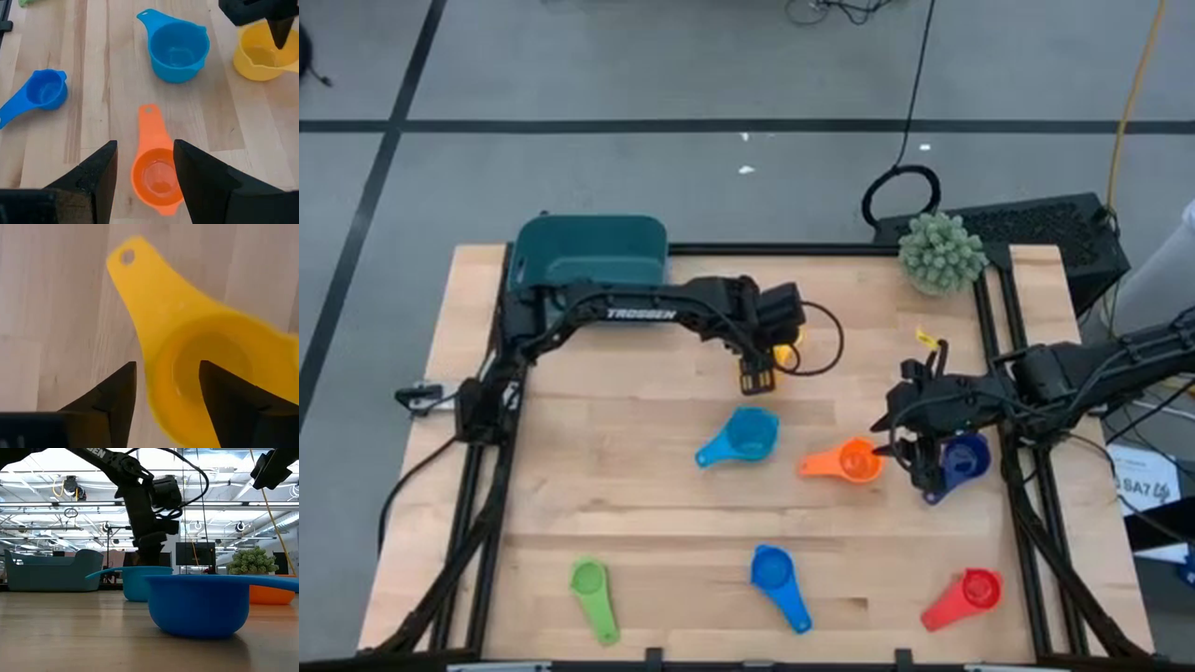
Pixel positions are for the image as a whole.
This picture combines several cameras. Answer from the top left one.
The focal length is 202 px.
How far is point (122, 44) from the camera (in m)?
0.366
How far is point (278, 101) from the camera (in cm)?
28.5
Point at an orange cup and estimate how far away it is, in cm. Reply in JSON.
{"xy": [157, 171], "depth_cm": 26.9}
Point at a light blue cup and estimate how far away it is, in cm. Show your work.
Position in the image: (177, 50)
Edges: (169, 15), (189, 79)
Size in the image = √((189 − 169)² + (79 − 15)²) = 67 px
Actual size ≈ 10.1 cm
Distance = focal length × actual size / size in the image = 202 × 10.1 / 67 = 30.5 cm
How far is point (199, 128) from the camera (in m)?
0.290
